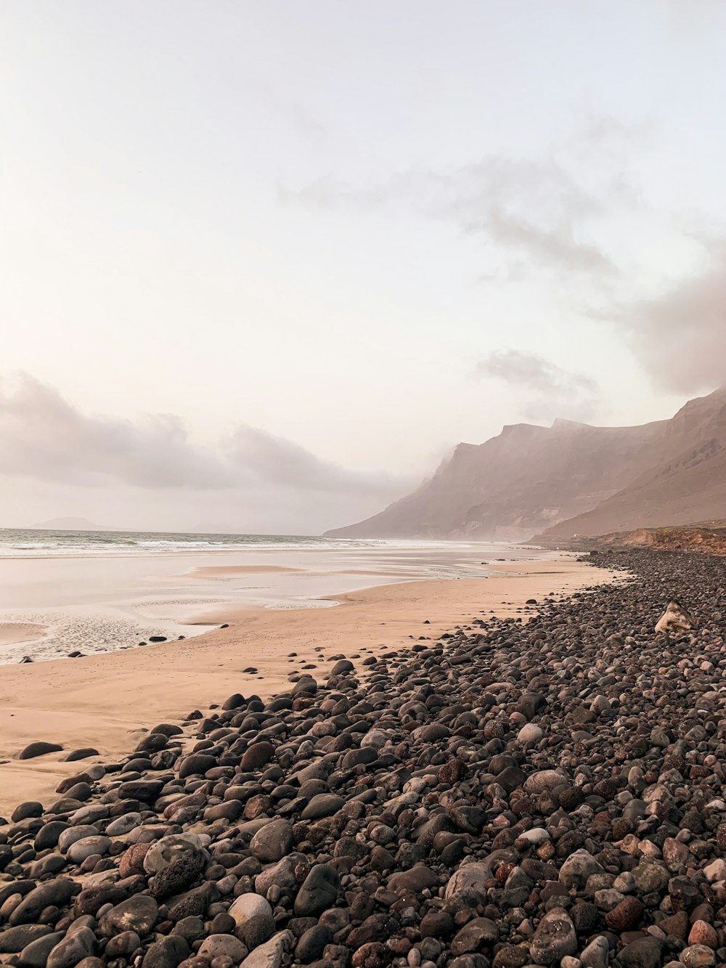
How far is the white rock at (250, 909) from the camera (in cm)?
313.7
